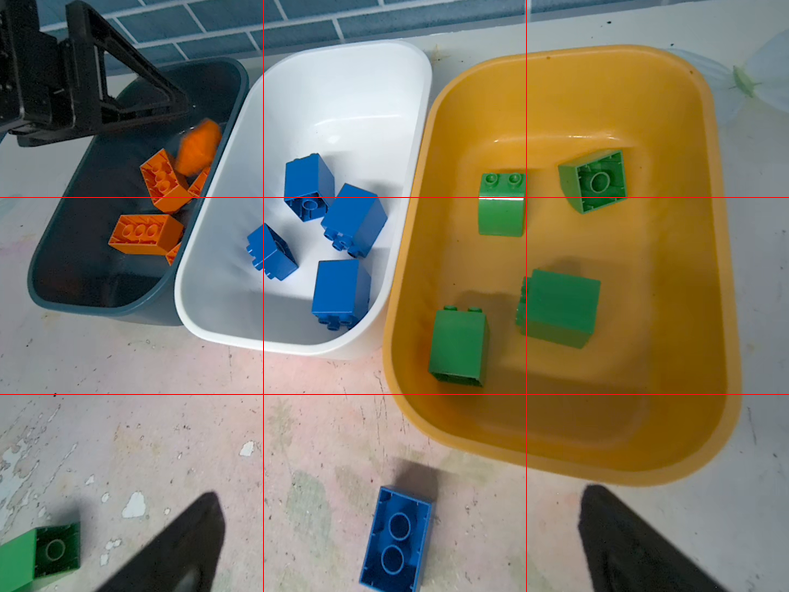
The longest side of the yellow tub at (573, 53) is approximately 246 mm.
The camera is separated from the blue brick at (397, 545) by 217 mm.
